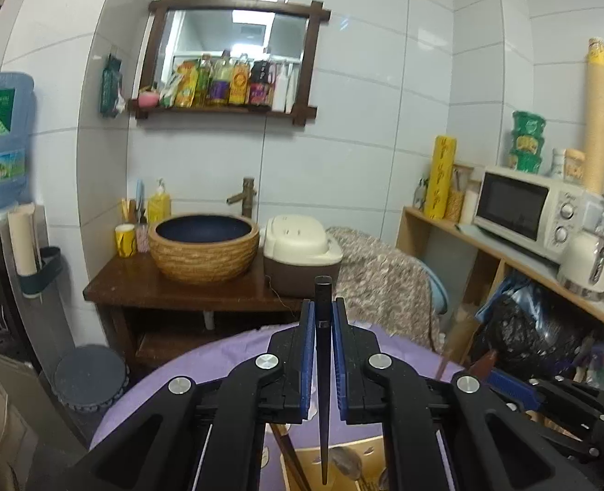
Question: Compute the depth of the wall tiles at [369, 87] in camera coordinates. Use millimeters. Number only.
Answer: 1083

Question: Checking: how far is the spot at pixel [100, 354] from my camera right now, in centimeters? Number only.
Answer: 75.1

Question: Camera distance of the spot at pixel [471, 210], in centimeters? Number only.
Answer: 98.4

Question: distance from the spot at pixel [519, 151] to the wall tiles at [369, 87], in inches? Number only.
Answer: 27.2

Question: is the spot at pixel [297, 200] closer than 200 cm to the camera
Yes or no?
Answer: yes

